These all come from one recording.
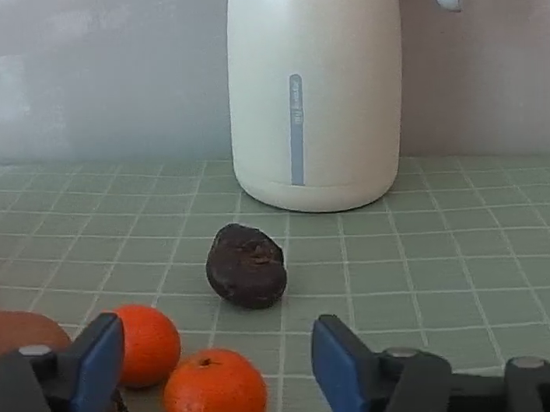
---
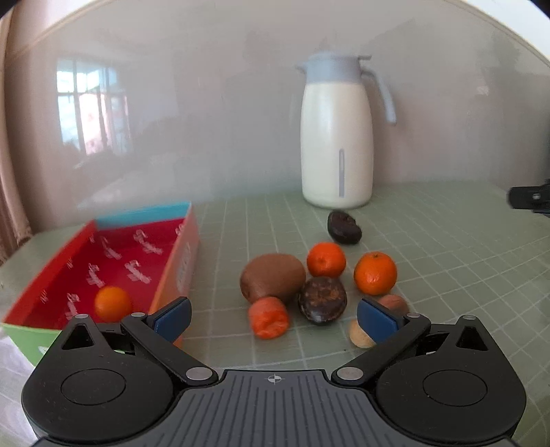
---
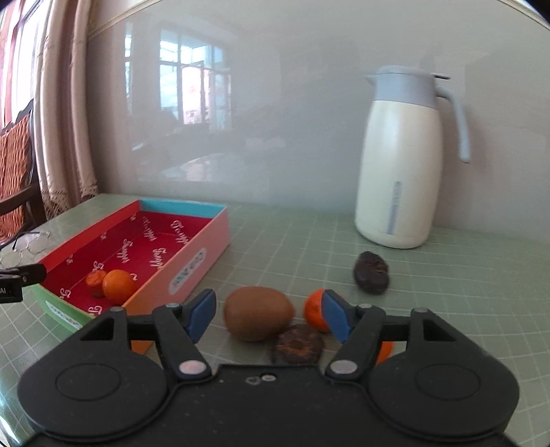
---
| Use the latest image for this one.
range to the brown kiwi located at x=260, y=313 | 20.3 centimeters |
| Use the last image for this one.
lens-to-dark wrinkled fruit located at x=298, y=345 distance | 18.2 centimeters |
